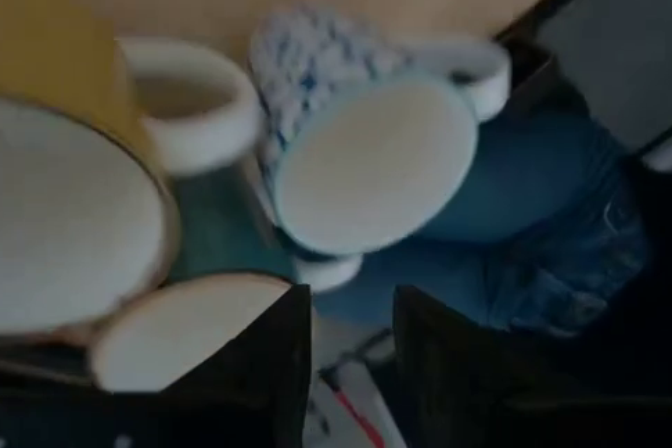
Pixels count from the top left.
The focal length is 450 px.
Measured sideways from the fingers, the position of the blue-patterned mug at (366, 151) is 8 mm to the right.
The forward offset of the blue-patterned mug at (366, 151) from the gripper's fingertips along the tool axis is 72 mm.
Pointing the TCP at the blue-patterned mug at (366, 151) means moving it in the image up.
